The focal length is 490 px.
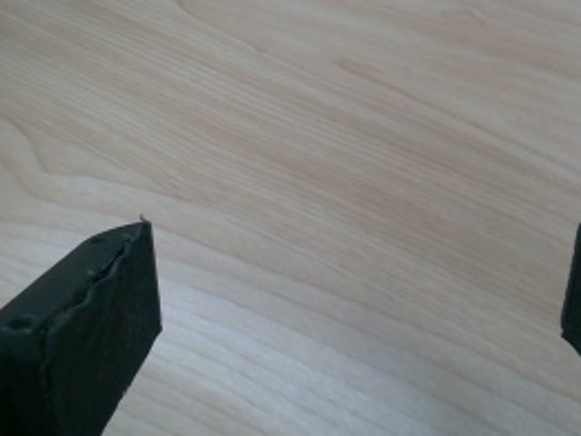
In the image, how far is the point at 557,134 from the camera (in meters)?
0.18

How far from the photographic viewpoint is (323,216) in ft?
0.56

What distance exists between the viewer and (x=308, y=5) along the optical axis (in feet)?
0.78

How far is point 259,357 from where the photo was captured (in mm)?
145

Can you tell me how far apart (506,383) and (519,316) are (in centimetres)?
2.2

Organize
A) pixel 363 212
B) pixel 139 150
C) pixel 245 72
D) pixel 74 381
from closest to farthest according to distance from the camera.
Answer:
1. pixel 74 381
2. pixel 363 212
3. pixel 139 150
4. pixel 245 72

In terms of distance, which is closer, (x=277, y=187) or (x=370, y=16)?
(x=277, y=187)

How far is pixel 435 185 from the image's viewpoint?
175 mm

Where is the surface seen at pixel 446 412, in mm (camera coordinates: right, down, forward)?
(44, 55, 134)

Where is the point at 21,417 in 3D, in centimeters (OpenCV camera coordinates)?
(-3.4, 2.5, 6.4)

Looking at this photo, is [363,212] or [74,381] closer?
[74,381]

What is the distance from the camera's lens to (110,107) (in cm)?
20.5

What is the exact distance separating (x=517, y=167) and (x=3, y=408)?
172 millimetres

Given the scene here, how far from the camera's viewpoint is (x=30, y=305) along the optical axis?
0.219 feet

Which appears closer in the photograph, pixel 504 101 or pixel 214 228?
pixel 214 228

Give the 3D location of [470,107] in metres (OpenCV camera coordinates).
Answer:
(0.075, -0.046, 0.195)

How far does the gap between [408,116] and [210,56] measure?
3.67 inches

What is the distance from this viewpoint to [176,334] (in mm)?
151

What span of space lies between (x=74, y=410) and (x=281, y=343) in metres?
0.09

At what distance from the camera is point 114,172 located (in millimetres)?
187

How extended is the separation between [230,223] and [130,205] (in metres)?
0.04

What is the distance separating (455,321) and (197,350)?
79 millimetres

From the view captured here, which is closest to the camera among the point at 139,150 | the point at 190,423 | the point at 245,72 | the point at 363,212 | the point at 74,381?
the point at 74,381
